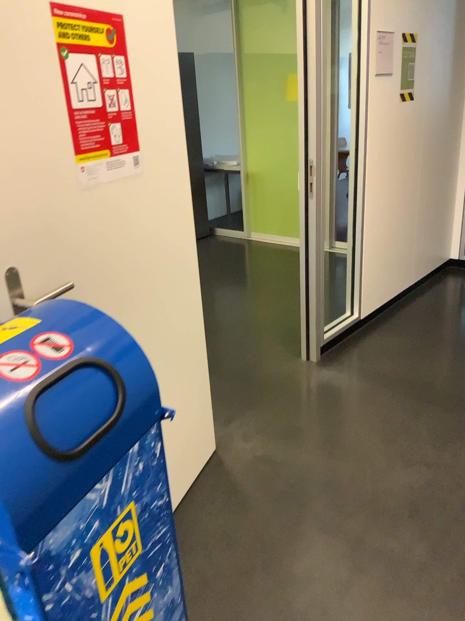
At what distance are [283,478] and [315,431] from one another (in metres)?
0.35

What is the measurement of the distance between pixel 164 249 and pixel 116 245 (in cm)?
28

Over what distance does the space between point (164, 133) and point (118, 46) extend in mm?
313

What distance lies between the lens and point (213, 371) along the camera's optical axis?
116 inches

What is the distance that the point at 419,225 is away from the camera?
3.71 m

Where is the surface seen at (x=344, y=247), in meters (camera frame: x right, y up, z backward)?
(0.68, 0.34, -3.15)

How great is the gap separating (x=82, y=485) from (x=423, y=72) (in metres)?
3.45

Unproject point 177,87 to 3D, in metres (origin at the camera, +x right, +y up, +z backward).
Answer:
(-0.17, 0.69, -1.65)

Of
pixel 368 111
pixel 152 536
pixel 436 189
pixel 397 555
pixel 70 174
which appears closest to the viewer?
pixel 152 536

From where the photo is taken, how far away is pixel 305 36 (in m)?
2.37

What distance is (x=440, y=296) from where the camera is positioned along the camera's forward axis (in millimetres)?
3713

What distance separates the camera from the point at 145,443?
39.9 inches

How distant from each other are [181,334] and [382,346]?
1607 millimetres

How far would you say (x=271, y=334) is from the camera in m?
3.36

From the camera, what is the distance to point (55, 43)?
120 cm

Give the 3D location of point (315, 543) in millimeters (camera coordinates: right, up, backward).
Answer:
(285, -817, -1767)

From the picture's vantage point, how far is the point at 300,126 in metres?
2.51

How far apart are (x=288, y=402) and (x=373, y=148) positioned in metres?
1.56

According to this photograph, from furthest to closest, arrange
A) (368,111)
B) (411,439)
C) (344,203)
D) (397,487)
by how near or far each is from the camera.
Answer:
(344,203) → (368,111) → (411,439) → (397,487)

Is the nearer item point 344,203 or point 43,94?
point 43,94

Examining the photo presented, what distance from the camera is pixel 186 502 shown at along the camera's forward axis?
1.98 m

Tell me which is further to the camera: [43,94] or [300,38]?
[300,38]

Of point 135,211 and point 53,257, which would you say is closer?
point 53,257
